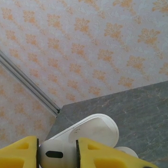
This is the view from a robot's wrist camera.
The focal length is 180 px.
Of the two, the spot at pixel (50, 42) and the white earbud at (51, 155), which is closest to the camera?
The white earbud at (51, 155) is closer to the camera.
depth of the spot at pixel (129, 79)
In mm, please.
The depth is 644 mm.
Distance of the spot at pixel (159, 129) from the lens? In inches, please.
The camera is 19.2 in from the spot at pixel (159, 129).
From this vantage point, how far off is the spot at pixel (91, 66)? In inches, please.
26.1 in or so.
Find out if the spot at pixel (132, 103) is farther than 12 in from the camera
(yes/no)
Yes.
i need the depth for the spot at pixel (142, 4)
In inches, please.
Maybe 18.0 in.
